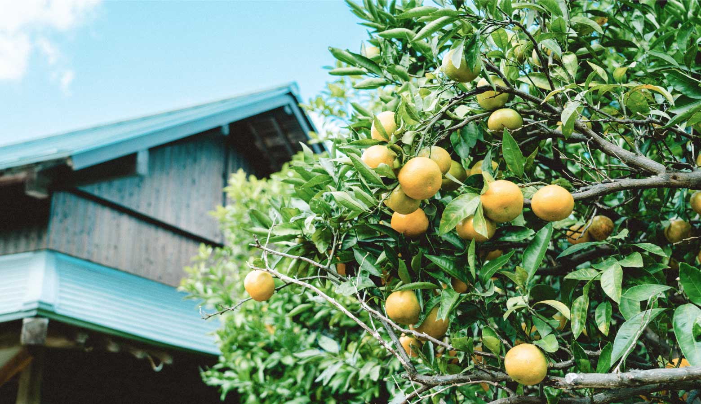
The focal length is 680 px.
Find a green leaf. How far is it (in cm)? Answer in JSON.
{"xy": [632, 332], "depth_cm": 97.8}
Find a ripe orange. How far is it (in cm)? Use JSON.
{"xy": [552, 203], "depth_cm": 108.6}
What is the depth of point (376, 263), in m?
1.219
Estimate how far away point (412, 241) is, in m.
1.213
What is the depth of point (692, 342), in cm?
93.3
